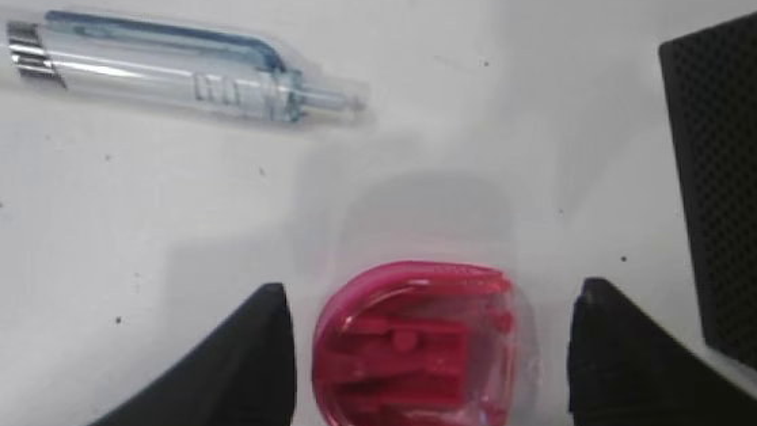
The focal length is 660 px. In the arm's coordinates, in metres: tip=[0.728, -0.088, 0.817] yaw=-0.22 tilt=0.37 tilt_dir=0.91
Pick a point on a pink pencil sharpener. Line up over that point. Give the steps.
Pink pencil sharpener: at (414, 360)
Where the gripper would land: (422, 286)
Gap right in the picture: about -0.002 m
Gap up in the picture: about -0.015 m
Picture right, in the arm's axes = (cos(yaw), sin(yaw)) = (cos(-0.22), sin(-0.22)) = (0.976, -0.218)
Picture up, in the arm's axes = (-sin(yaw), cos(yaw)) = (0.218, 0.976)
Move = gap right * picture right + gap up * picture up = -0.002 * (0.976, -0.218) + (-0.015) * (0.218, 0.976) = (-0.005, -0.014) m
Goal = tip + move = (0.728, -0.088) + (-0.005, -0.014) = (0.723, -0.102) m
Length of the move = sqrt((-0.005)^2 + (-0.014)^2) = 0.015 m
Lined up to begin with (within 0.02 m)? 0.015 < 0.02, so yes
